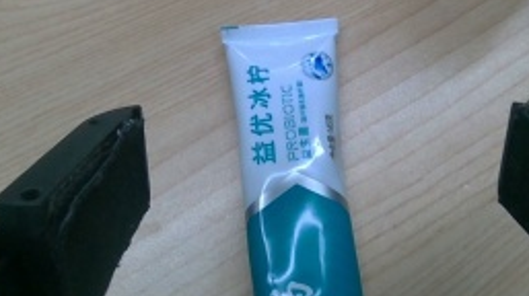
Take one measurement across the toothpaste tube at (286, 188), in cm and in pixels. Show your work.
Physical size ≈ 3.3 cm
Edges: (244, 193), (343, 183)
Size in pixels = √((343 - 244)² + (193 - 183)²) = 100 px
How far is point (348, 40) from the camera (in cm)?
18.4
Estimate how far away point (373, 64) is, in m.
0.180
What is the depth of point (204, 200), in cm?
16.8
